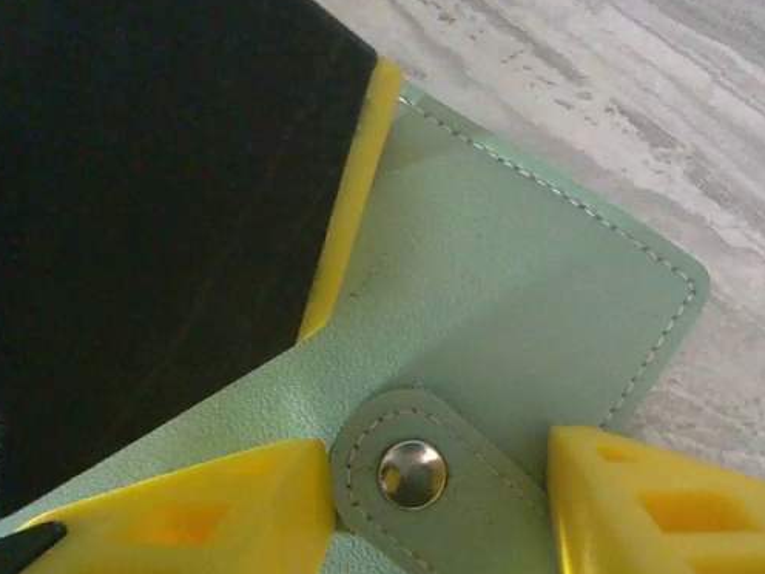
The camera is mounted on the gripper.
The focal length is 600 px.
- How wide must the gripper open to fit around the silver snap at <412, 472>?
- Best guess: 0.011 metres.
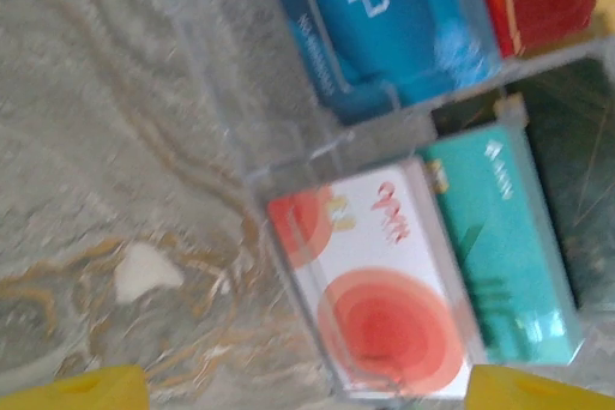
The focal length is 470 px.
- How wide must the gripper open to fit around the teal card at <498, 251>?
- Best guess: 0.031 metres.
